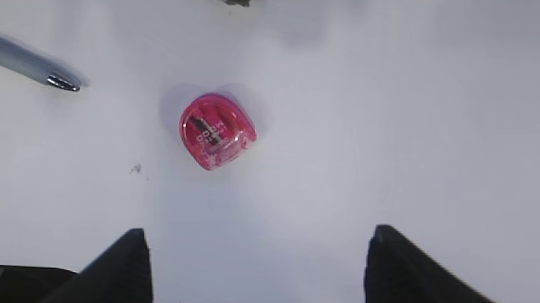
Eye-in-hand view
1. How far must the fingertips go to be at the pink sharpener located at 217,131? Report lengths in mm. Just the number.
134
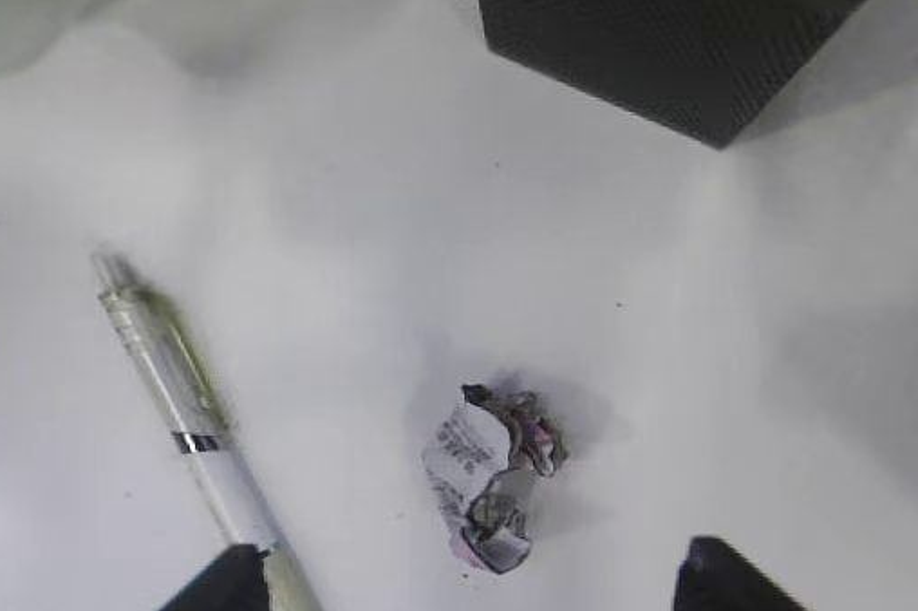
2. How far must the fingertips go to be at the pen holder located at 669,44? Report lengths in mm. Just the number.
120
